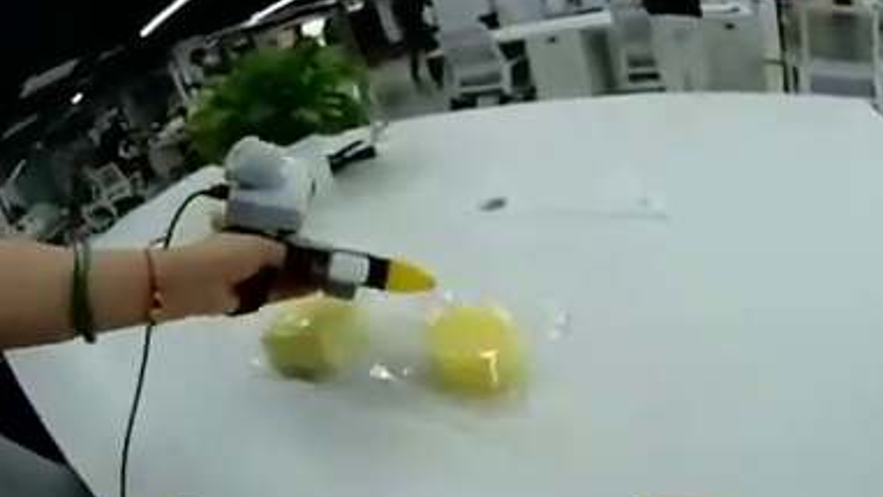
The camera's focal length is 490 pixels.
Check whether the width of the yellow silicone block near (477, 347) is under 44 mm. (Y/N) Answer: N.
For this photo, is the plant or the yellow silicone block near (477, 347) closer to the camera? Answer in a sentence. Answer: Comparing how far the plant and the yellow silicone block near (477, 347) are from the camera, the nearer is the yellow silicone block.
